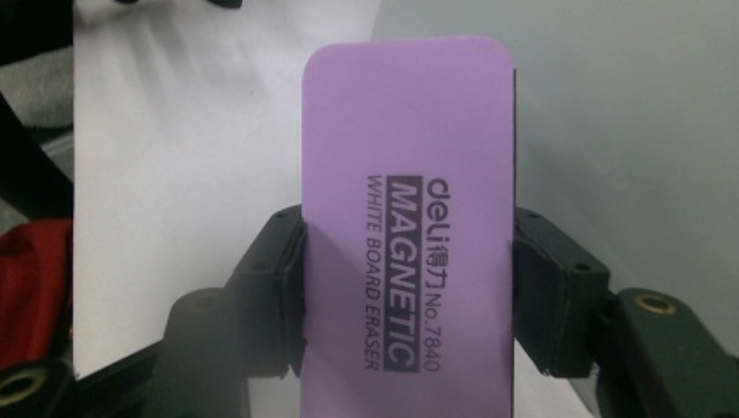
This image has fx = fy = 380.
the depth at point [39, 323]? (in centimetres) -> 25cm
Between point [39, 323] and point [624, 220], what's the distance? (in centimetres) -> 33cm
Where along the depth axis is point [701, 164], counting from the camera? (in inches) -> 4in
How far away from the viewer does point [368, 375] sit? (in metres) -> 0.08m
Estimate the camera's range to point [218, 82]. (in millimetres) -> 248mm
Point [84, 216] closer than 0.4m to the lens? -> yes
